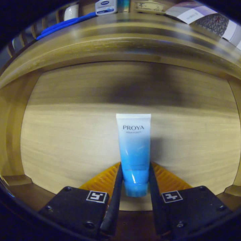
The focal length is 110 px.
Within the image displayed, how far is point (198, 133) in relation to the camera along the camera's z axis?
12.4 centimetres

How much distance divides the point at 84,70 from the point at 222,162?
1.005 ft

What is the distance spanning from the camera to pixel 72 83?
165 millimetres

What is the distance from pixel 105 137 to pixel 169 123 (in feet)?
0.28

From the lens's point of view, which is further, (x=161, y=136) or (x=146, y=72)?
(x=146, y=72)

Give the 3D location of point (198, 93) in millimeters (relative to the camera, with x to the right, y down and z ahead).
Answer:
(126, -53, 137)

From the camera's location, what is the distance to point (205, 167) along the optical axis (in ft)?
0.35

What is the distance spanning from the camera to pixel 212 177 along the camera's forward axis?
10.0 centimetres

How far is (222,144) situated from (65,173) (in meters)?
0.26

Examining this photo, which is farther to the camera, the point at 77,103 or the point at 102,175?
the point at 77,103

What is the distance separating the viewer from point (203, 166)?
0.11 metres

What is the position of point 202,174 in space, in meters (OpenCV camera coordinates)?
(0.120, 0.094, 0.106)

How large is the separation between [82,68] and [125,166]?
0.20 m

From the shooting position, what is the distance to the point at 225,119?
12.1cm

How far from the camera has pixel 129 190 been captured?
0.10 m

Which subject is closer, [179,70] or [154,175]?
[154,175]

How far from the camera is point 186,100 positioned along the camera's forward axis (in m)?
0.14
